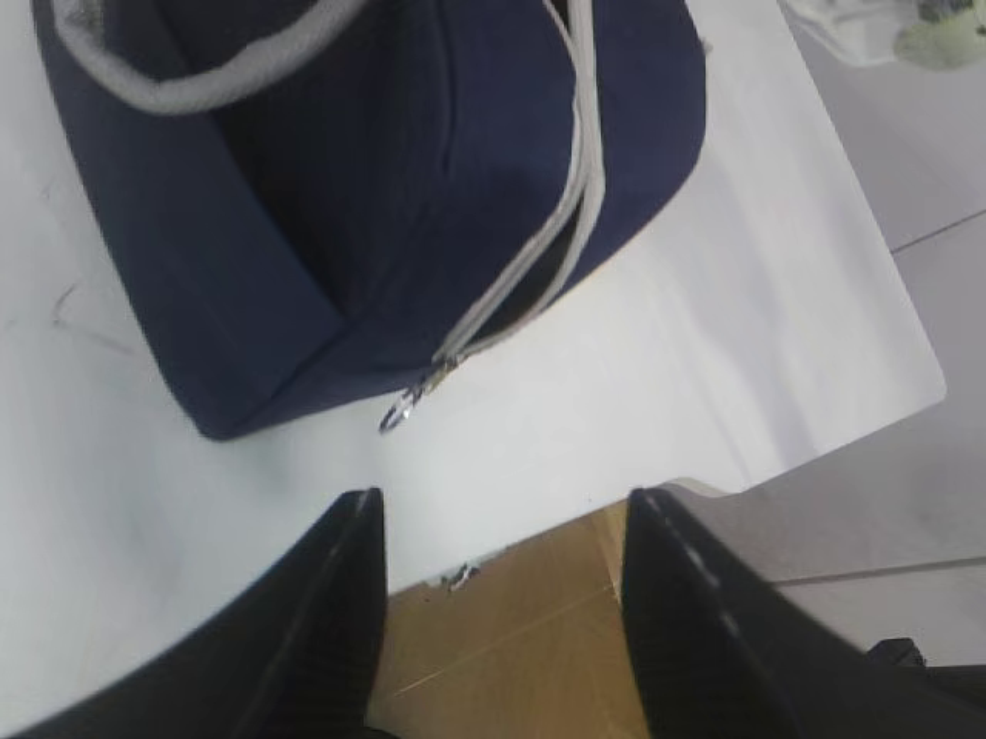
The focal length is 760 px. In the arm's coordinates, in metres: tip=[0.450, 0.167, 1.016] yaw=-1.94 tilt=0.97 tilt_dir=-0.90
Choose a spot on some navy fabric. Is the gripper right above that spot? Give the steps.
Navy fabric: pixel (364, 193)
Going straight down, the gripper lands at: (139, 639)
Gap right in the image ≈ 0.002 m
Gap up in the image ≈ 0.114 m
Image right, in the arm's axes = (cos(yaw), sin(yaw)) = (cos(-1.94), sin(-1.94)) = (-0.361, -0.933)
Image up, in the arm's axes = (-sin(yaw), cos(yaw)) = (0.933, -0.361)
Move = gap right · image right + gap up · image up = 0.002 · (-0.361, -0.933) + 0.114 · (0.933, -0.361) = (0.106, -0.043) m
Goal = tip + move = (0.450, 0.167) + (0.106, -0.043) = (0.556, 0.124) m
Length of the move = √(0.106² + (-0.043)²) = 0.114 m
Lined up (within 0.02 m)? 0.114 ≥ 0.02, so no
